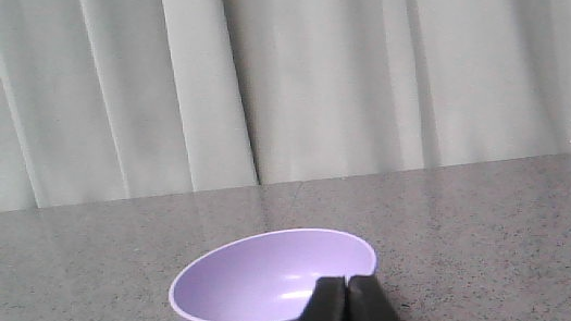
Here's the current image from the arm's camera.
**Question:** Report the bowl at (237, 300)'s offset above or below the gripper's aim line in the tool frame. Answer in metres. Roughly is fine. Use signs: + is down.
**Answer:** 0.15

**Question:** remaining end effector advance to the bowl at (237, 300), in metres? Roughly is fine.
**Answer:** 0.23

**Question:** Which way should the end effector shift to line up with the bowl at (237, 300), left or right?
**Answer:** left

